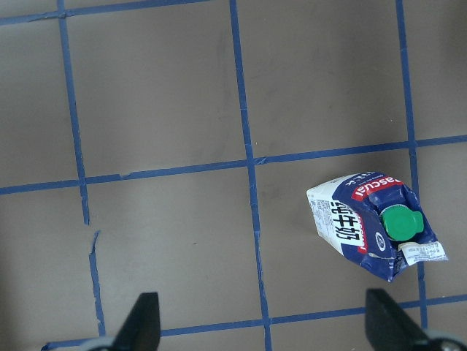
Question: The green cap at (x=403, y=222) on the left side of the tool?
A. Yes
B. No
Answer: B

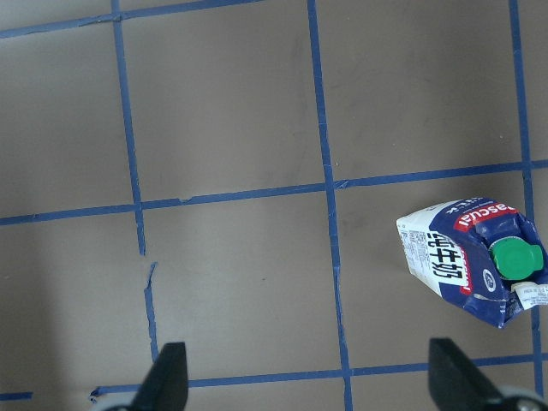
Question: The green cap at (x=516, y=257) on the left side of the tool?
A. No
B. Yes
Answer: A

